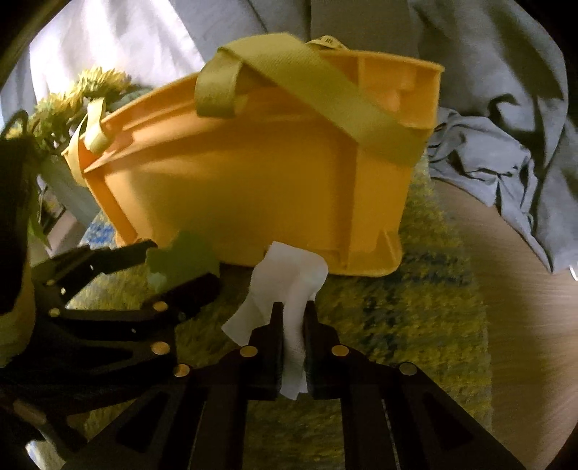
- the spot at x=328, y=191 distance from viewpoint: 12 cm
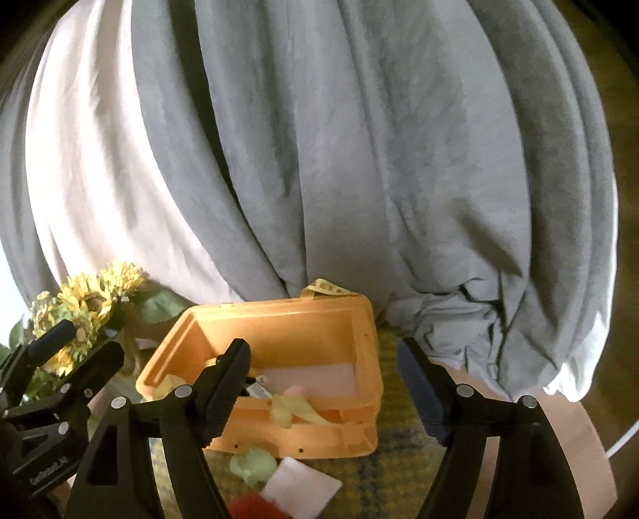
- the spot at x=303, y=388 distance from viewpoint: 34 cm
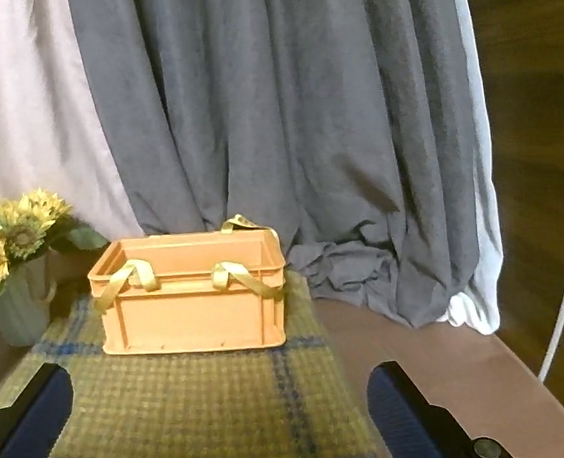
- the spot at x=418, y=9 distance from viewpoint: 53 cm
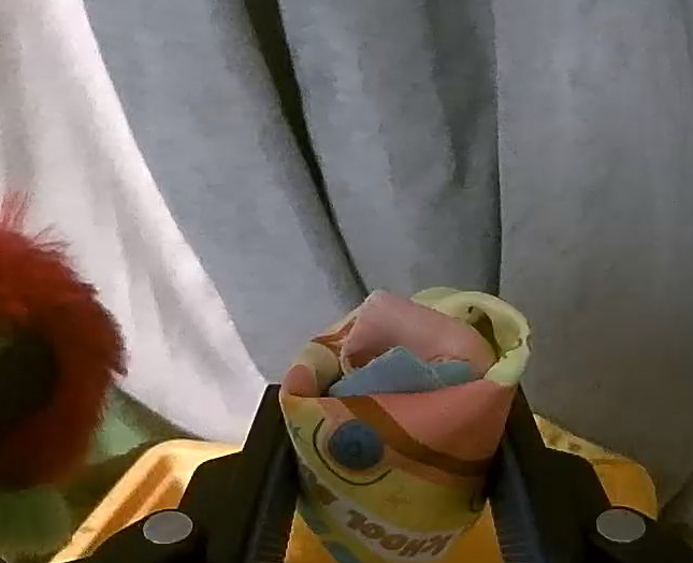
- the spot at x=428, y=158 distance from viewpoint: 32 cm
